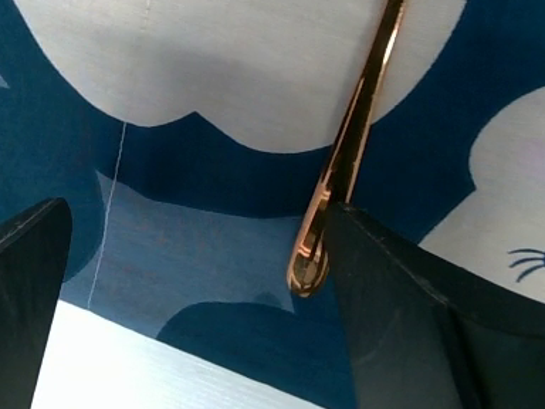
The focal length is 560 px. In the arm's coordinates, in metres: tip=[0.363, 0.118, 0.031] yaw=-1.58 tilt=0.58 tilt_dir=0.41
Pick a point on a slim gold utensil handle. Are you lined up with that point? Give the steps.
Slim gold utensil handle: at (307, 270)
Going straight down, the gripper lands at: (210, 193)
Gap right in the image ≈ 0.029 m
Gap up in the image ≈ -0.021 m
Image right, in the arm's axes = (cos(yaw), sin(yaw)) = (cos(-1.58), sin(-1.58)) = (-0.009, -1.000)
Image up, in the arm's axes = (-sin(yaw), cos(yaw)) = (1.000, -0.009)
Move = gap right × image right + gap up × image up = 0.029 × (-0.009, -1.000) + (-0.021) × (1.000, -0.009) = (-0.021, -0.029) m
Goal = tip + move = (0.363, 0.118) + (-0.021, -0.029) = (0.342, 0.089) m
Distance to move = √((-0.021)² + (-0.029)²) = 0.036 m
Lined up (within 0.02 m)? 0.036 ≥ 0.02, so no
